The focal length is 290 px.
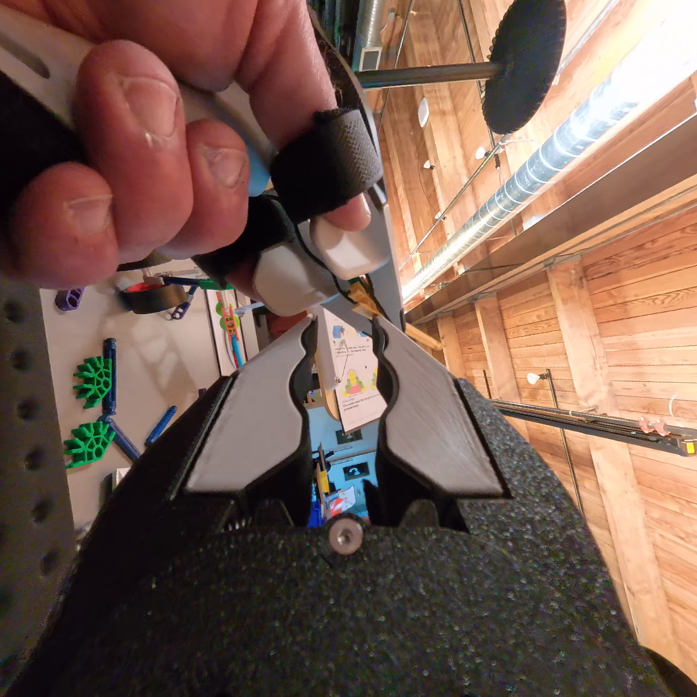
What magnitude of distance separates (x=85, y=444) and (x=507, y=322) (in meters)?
4.21

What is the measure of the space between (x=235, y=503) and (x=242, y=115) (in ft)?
0.38

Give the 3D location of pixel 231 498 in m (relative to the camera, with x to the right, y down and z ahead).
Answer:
(-0.024, 0.031, 0.061)

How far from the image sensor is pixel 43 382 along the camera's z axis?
0.14 meters

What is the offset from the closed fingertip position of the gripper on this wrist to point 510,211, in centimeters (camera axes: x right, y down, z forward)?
(130.4, -108.9, 219.7)

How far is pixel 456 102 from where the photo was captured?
3.92m

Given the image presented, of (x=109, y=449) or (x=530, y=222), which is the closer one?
(x=109, y=449)

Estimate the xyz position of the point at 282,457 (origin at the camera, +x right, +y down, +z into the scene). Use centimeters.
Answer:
(-1.5, 2.6, 6.9)

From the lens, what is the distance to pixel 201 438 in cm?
7.3

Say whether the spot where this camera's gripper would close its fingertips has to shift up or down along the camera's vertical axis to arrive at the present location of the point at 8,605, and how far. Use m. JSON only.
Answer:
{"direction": "down", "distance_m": 0.107}

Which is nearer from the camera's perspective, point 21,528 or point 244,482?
point 244,482

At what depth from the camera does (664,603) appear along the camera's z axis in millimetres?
2464

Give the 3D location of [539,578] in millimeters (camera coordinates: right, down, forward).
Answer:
(30, 37, 46)

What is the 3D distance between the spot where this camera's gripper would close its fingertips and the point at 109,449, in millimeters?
186

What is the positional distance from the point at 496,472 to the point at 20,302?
19.9cm

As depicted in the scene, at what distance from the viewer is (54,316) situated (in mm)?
172

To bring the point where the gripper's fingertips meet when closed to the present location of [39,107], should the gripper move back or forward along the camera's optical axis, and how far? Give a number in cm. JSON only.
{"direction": "back", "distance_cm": 9.9}

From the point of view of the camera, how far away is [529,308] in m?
3.35

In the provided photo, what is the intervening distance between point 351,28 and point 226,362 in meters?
7.05

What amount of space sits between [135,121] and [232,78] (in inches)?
1.72

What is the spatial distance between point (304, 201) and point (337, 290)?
5.6 centimetres

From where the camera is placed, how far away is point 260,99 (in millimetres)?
86

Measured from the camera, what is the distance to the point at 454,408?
0.08 metres

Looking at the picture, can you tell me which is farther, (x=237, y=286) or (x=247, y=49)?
(x=237, y=286)

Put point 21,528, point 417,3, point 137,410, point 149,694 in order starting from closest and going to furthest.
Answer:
point 149,694 → point 21,528 → point 137,410 → point 417,3

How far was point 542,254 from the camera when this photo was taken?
2.41 m

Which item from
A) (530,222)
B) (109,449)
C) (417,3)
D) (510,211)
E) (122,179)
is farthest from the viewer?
(417,3)
